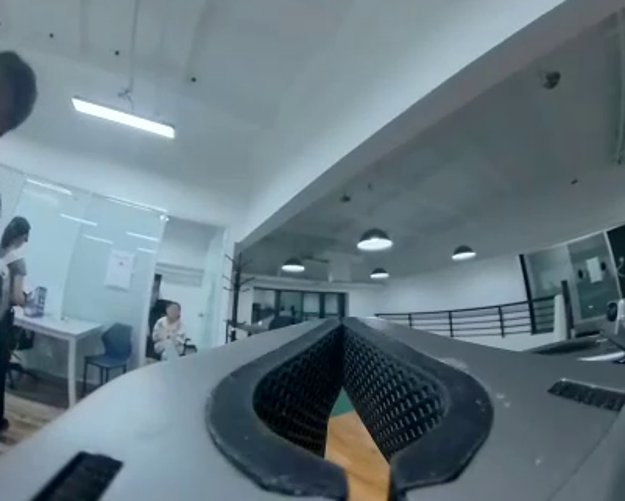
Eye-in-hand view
The spot at pixel 137,308 is how far from the spot at pixel 440,33? (in feet) Format: JSON Answer: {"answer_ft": 13.2}
ok so the spot at pixel 440,33 and the spot at pixel 137,308, which one is further away from the camera in this shot
Format: JSON Answer: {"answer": "spot at pixel 137,308"}
How far off is the spot at pixel 170,191 from whoever took this picture? (in feet) Format: JSON Answer: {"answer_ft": 10.6}
how far is the spot at pixel 510,153 from the spot at pixel 473,125 in real life
(in feet) Format: JSON Answer: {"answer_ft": 3.4}
Depth check: which is nearer the camera, the spot at pixel 462,88 or the spot at pixel 473,125? Format: JSON Answer: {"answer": "spot at pixel 462,88"}
Which is further into the scene, the spot at pixel 510,153 or the spot at pixel 321,302? Format: JSON Answer: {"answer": "spot at pixel 321,302"}
Give the 3D distance separating the spot at pixel 462,88 and the spot at pixel 170,191. (in feet) Format: JSON Answer: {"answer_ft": 12.2}
